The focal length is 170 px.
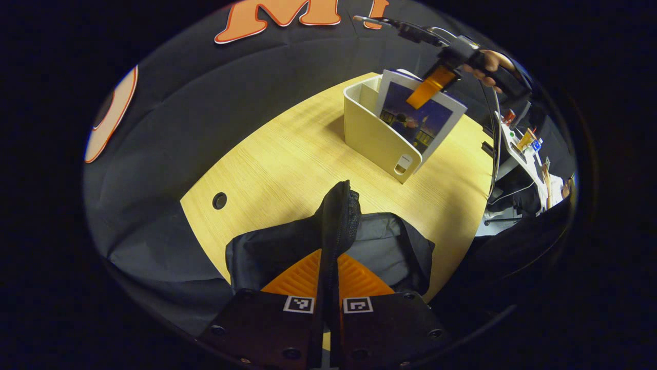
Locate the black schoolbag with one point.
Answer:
(336,226)

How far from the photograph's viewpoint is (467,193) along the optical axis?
400 millimetres

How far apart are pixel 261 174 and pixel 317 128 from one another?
253mm

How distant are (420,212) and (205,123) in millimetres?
649

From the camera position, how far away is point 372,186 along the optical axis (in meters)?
0.428

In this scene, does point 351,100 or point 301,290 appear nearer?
point 301,290

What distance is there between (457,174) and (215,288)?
3.854ft

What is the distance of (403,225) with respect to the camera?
35.5 cm

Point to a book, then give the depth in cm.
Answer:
(418, 121), 26.7 cm

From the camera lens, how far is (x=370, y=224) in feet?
1.167

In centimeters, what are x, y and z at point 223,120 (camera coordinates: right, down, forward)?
(-29.9, -22.0, 36.7)

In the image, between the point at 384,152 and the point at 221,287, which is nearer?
the point at 384,152

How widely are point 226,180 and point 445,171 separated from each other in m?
0.716

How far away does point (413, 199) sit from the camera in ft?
1.334

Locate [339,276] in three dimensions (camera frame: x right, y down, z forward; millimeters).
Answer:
(8, 66, 92)

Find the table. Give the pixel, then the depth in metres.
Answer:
(287, 154), 0.484 metres

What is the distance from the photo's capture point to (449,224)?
368mm

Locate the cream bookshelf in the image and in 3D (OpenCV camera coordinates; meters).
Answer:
(372,136), at (0.109, -0.141, 0.370)

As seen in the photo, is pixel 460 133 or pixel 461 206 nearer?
pixel 461 206

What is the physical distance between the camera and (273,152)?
1.607ft

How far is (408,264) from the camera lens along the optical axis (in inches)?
12.45
